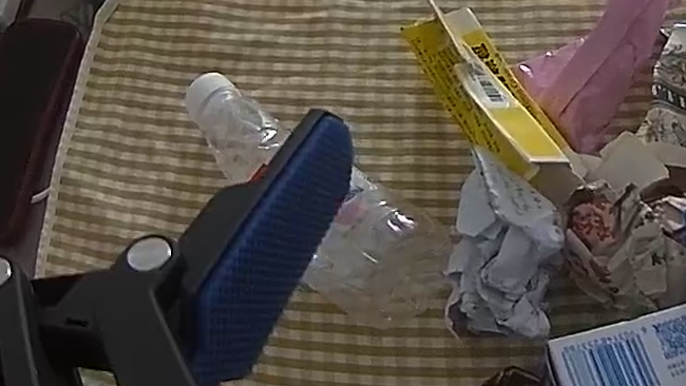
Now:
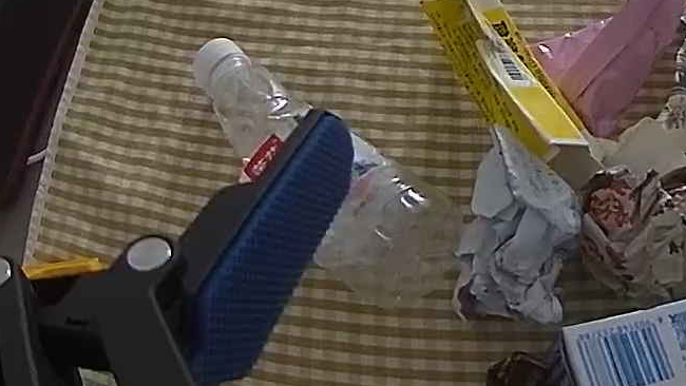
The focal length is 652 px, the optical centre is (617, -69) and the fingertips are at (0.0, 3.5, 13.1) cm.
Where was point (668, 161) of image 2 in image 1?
[647, 174]
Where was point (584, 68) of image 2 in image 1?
[564, 85]
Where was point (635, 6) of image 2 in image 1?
[612, 22]
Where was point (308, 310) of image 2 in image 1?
[306, 333]
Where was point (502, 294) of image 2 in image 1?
[490, 310]
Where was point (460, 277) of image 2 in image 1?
[450, 296]
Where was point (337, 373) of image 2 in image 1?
out of view
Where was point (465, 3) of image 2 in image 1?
[443, 28]
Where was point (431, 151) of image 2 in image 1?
[418, 174]
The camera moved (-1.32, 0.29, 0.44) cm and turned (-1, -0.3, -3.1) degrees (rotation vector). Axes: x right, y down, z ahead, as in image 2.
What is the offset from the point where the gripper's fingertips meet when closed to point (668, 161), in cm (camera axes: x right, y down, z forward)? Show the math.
Match in image 1: (647, 174)
Lens distortion: small
Corrected for the turn = (647, 174) rotated by (1, 0.3, 3.1) degrees = (637, 163)
Shift in x = 637 - 668 = -31 px
Pixels from centre = 637 - 617 = 20 px
Depth = (focal length * move right - pixels from centre * move ahead) / shift = (652 * (-1.32) - 20 * 0.44) / (-31) = (-860.64 - 8.8) / (-31) = -869.44 / (-31) = 28.0 cm
Right of the camera: about 2.3 cm
Down from the camera: about 10.4 cm
From the fingertips = (right, down, depth) - fingertips = (2.3, 10.4, 28.0) - (0.0, 3.5, 13.1) = (2.3, 6.9, 14.9) cm
Would the fingertips close on that exact spot? no
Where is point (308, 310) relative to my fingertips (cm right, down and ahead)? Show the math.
Match in image 1: (306, 333)
Lens distortion: too large to triangulate
Depth by eye: about 23.9 cm
Right of the camera: about -14.3 cm
Down from the camera: about 17.6 cm
From the fingertips = (right, down, depth) - fingertips = (-14.3, 17.6, 23.9) - (0.0, 3.5, 13.1) = (-14.3, 14.1, 10.8) cm
Would the fingertips close on that exact spot? no
